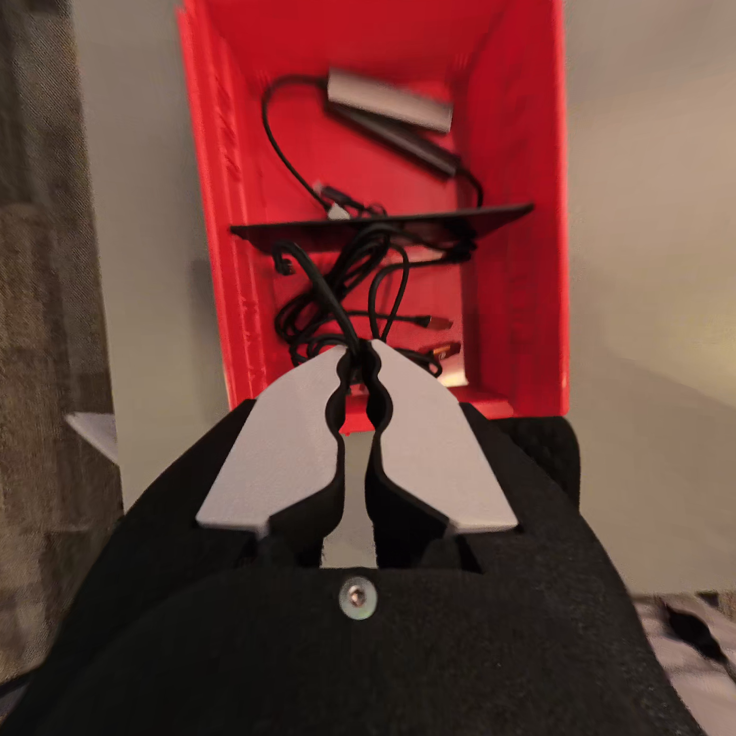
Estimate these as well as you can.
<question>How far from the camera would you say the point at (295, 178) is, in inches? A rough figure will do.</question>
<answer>Approx. 11 inches.</answer>
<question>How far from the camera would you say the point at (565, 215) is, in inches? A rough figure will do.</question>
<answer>Approx. 8 inches.</answer>
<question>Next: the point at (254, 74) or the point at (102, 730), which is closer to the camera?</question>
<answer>The point at (102, 730).</answer>
